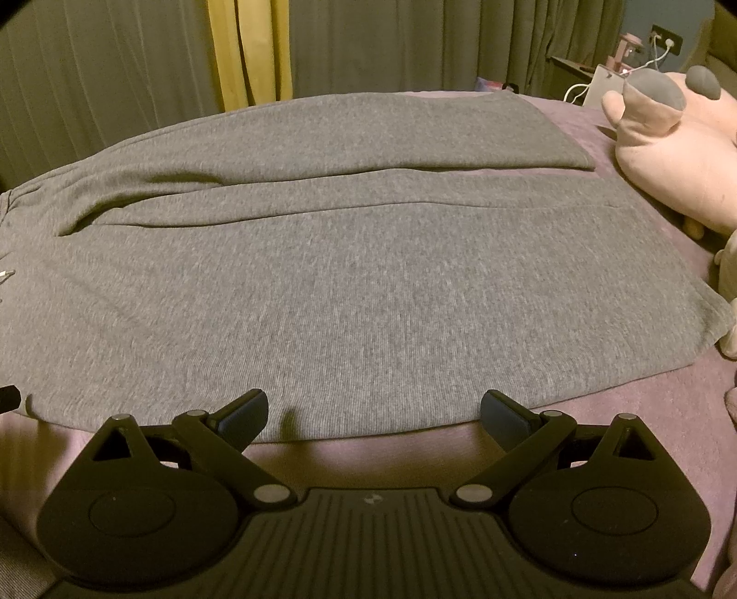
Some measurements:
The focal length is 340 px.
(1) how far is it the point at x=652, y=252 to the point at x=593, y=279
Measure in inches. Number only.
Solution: 4.3
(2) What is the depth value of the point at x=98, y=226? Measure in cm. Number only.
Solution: 24.8
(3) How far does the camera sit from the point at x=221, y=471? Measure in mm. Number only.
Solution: 62
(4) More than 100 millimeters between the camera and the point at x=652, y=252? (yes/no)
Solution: yes
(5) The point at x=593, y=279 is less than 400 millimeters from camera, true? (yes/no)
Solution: yes
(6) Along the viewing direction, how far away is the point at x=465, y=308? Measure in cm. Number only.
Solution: 19.4
